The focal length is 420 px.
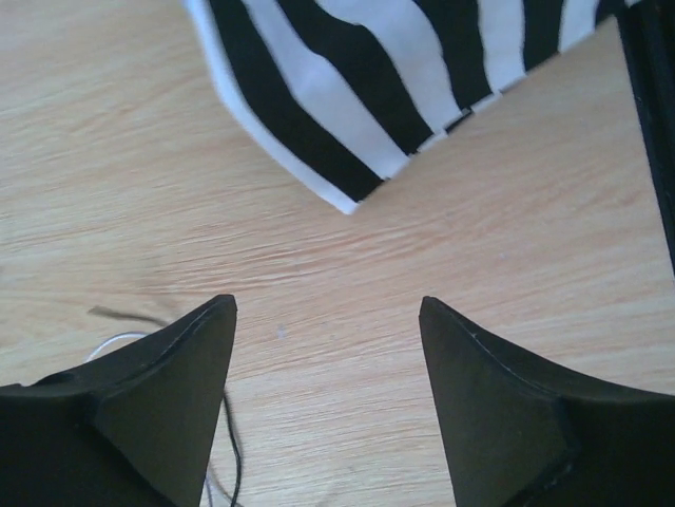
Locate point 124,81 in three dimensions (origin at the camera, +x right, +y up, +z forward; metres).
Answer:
(-0.134, 0.109, 0.256)

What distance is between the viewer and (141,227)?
10.28 inches

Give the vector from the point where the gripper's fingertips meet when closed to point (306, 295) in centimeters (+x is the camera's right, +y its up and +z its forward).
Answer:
(-1.5, -0.6, 10.5)

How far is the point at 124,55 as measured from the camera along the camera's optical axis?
0.255m

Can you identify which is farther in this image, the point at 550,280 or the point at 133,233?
the point at 133,233

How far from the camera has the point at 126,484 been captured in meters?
0.073

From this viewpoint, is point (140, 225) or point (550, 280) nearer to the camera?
point (550, 280)

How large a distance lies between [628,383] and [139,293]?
0.991 feet

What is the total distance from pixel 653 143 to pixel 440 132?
123mm

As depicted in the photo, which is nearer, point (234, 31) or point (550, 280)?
point (234, 31)

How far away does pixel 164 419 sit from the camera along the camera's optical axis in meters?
0.087

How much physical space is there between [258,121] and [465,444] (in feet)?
0.458

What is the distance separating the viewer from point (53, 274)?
10.56 inches

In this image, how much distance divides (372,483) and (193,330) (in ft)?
0.665

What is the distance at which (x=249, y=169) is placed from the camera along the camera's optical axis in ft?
0.829

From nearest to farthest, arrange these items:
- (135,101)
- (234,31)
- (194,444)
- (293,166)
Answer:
(194,444), (234,31), (293,166), (135,101)

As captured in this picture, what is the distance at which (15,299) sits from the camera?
10.69 inches

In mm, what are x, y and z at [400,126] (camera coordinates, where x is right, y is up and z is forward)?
(31, 66, 211)

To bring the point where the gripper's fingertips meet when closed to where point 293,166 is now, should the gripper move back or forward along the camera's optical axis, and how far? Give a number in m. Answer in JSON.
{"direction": "forward", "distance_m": 0.050}

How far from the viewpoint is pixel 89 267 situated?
10.46 inches

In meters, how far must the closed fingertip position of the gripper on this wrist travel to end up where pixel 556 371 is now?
0.082

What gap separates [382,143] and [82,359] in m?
0.236

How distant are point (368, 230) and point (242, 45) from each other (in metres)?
0.122

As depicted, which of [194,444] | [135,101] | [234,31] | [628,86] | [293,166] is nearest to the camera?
[194,444]

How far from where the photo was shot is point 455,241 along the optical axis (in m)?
0.244

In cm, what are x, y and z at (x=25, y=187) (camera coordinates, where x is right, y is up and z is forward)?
(-20.4, 4.5, 26.6)

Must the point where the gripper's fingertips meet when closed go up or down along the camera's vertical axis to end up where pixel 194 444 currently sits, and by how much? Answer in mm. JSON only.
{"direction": "down", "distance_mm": 31}
